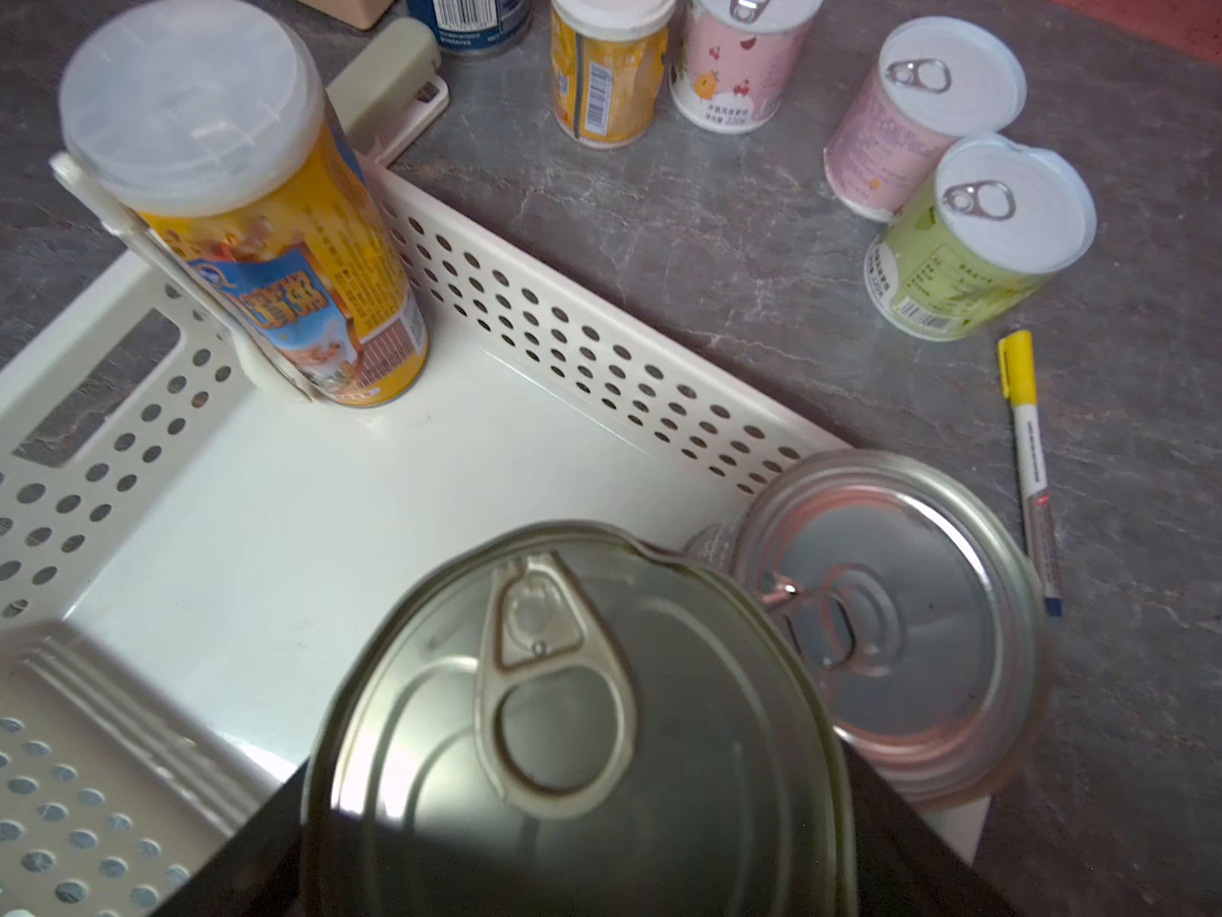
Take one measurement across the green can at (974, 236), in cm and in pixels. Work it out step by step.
True size ≈ 7.3 cm
Opposite edges: (930, 176), (1022, 300)
Size in the image = √((1022 - 930)² + (300 - 176)²) = 154 px
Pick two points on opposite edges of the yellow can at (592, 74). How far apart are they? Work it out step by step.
True size ≈ 6.2 cm
Opposite edges: (554, 74), (663, 74)
Size in the image = 663 - 554 = 109 px
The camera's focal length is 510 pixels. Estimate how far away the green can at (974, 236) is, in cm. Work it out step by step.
Depth = focal length · true size / size in the image = 510 · 7.3 / 154 = 24.2 cm
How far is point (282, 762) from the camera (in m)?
0.22
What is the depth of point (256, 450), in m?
0.26
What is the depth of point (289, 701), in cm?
22.6
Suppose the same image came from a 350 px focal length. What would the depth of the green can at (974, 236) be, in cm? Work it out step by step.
Depth = focal length · true size / size in the image = 350 · 7.3 / 154 = 16.6 cm
